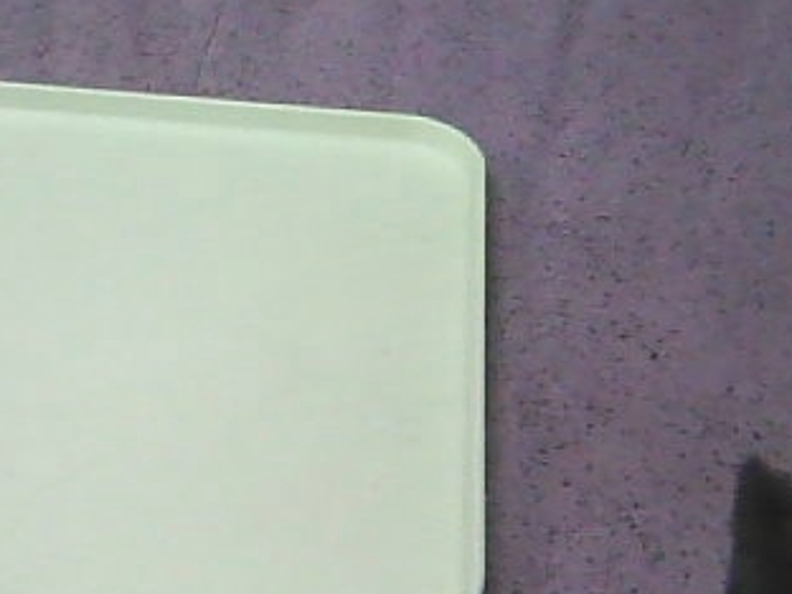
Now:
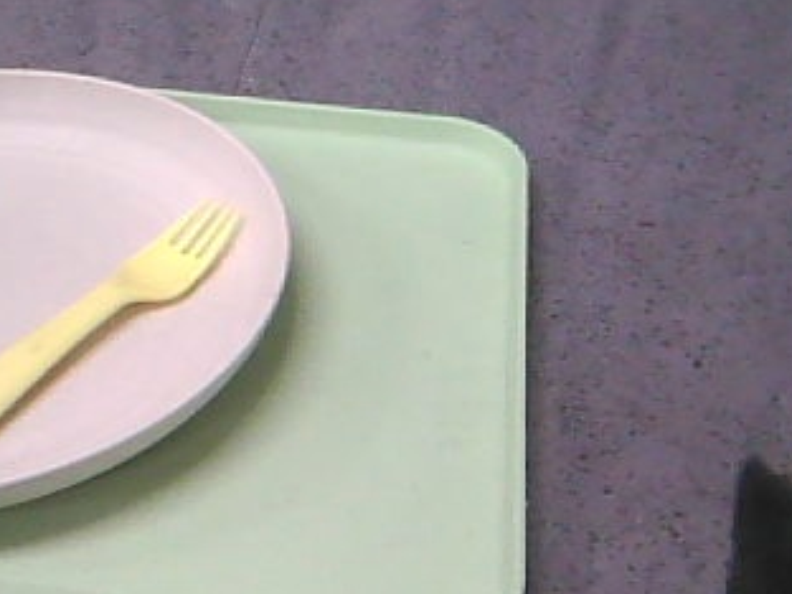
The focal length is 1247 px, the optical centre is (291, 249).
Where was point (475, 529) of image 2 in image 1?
[436, 524]
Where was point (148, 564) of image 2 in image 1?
[107, 568]
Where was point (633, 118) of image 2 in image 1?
[589, 113]
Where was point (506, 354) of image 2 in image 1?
[465, 349]
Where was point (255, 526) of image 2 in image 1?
[215, 527]
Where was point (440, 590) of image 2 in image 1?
[400, 586]
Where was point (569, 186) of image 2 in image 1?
[527, 182]
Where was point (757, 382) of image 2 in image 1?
[713, 372]
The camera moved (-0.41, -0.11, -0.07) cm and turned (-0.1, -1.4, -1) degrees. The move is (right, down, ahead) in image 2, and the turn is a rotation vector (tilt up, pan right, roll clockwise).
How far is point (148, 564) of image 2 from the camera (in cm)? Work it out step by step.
Match in image 1: (107, 568)
Lens distortion: small
Without the rotation = (107, 568) rotated by (0.1, 1.4, 1) degrees = (133, 562)
Shift in x = 133 - 148 = -15 px
Pixels from centre = 133 - 291 = -158 px
Depth = (focal length * move right - pixels from centre * move ahead) / shift = (1247 * (-0.41) - (-158) * (-0.07)) / (-15) = (-511.27 - 11.06) / (-15) = -522.33 / (-15) = 34.8 cm
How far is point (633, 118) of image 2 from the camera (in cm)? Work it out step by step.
Match in image 1: (589, 113)
Lens distortion: small
Without the rotation = (589, 113) rotated by (0.1, 1.4, 1) degrees = (624, 115)
Shift in x = 624 - 633 = -9 px, too small to triangulate
Depth by eye ~ 54.3 cm
